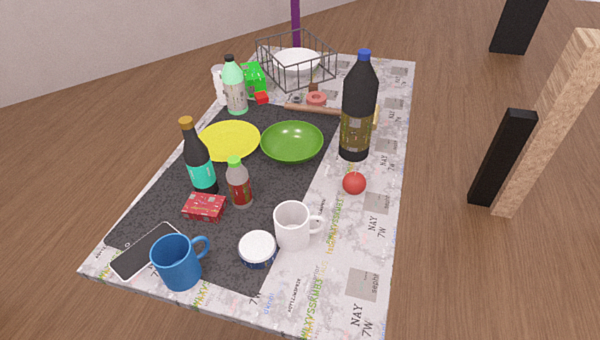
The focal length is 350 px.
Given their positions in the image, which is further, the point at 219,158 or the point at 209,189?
the point at 219,158

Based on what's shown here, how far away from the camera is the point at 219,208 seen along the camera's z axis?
843 mm

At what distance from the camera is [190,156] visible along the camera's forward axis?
2.632 feet

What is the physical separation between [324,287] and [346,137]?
1.331 ft

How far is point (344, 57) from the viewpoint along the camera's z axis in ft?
4.74

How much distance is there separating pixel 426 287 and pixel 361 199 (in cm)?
100.5

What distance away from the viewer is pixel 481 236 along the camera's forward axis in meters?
1.85

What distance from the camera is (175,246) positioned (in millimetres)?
736

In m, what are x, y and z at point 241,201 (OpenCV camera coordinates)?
(-0.144, 0.077, 0.855)

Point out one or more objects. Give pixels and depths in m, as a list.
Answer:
- mug (172, 255): 0.750 m
- phone (139, 253): 0.781 m
- bottle (358, 108): 0.864 m

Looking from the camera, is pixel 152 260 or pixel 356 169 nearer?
pixel 152 260

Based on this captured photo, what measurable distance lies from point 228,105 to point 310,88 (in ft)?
0.98

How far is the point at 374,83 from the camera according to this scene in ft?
2.73

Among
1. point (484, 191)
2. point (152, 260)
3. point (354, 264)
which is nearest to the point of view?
point (152, 260)

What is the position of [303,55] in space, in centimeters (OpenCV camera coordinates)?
(1.6, -45.7, 139.1)

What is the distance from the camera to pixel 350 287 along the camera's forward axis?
0.72 m

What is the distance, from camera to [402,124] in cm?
111.1

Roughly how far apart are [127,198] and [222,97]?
50.62 inches
